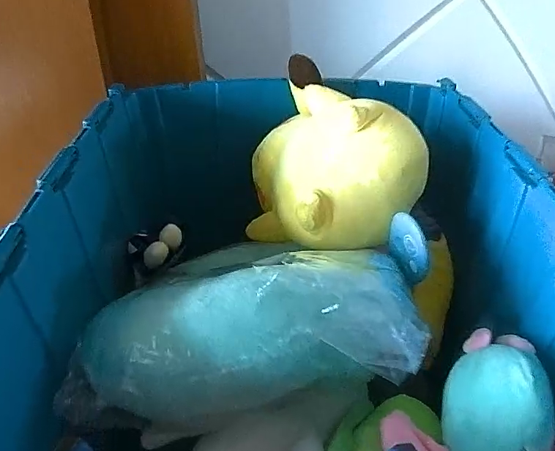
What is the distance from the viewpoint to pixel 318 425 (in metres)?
0.288

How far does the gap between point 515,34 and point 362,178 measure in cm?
54.7

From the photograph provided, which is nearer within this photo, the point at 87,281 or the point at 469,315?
the point at 87,281

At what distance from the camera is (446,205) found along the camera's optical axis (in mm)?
481

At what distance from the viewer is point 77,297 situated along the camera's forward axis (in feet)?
1.005

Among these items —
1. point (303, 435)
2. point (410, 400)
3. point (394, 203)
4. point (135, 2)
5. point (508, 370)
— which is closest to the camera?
point (508, 370)

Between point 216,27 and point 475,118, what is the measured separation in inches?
15.87

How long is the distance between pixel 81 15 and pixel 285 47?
308 mm

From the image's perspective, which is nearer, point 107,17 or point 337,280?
point 337,280

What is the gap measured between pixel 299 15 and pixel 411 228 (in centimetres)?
44.6

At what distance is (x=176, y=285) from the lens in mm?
270

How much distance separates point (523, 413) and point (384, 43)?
59.3cm

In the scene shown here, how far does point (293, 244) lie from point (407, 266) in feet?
0.338

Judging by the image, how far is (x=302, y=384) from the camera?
0.238 metres

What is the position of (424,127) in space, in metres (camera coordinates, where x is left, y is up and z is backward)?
(-0.181, 0.128, -0.534)

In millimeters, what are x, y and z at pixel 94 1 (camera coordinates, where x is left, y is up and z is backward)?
(212, 291, -480)

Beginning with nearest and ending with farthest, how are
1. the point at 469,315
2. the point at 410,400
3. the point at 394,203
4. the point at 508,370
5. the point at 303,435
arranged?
the point at 508,370 → the point at 303,435 → the point at 410,400 → the point at 394,203 → the point at 469,315

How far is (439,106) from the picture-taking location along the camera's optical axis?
50.3 centimetres

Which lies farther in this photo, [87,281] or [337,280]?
[87,281]

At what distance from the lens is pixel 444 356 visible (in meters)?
0.421

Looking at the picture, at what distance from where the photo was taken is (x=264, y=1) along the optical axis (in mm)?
617

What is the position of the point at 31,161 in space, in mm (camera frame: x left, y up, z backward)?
(340, 106, -566)

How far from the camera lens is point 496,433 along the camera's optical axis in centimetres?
22.3
